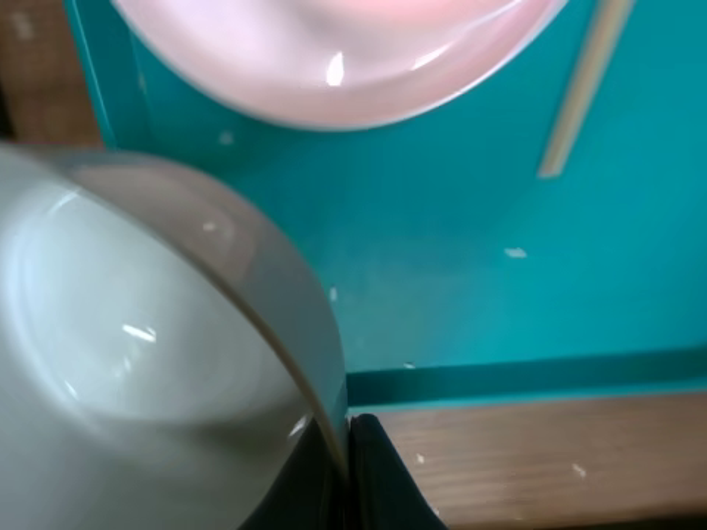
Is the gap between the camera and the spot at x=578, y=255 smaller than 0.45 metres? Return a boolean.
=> True
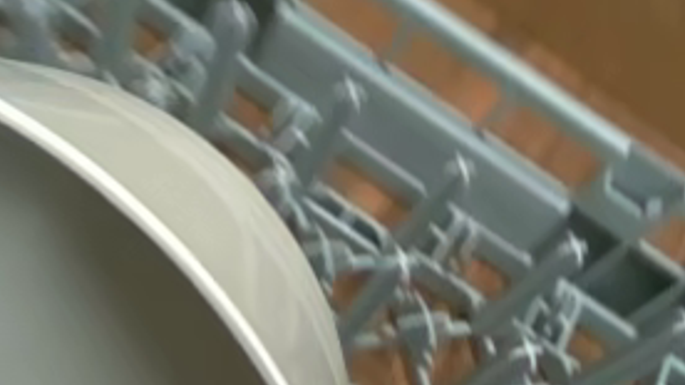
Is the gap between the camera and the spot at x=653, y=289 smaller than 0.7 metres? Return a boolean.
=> True
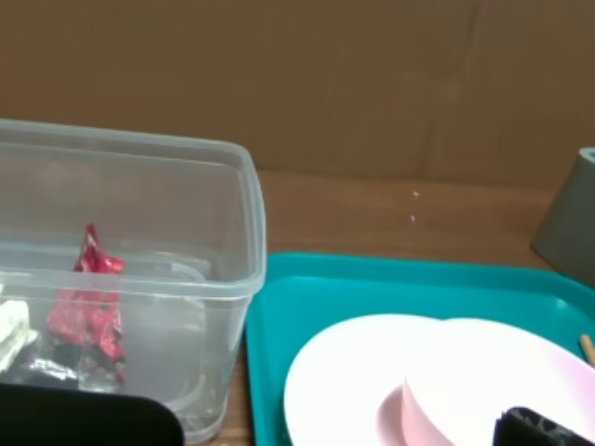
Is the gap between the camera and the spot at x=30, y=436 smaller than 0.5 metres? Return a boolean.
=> True
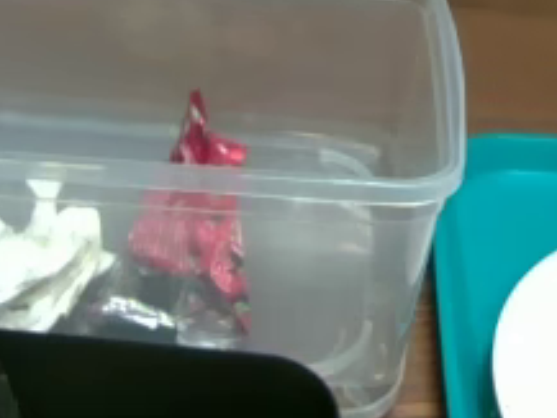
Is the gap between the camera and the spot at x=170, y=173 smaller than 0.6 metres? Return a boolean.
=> True
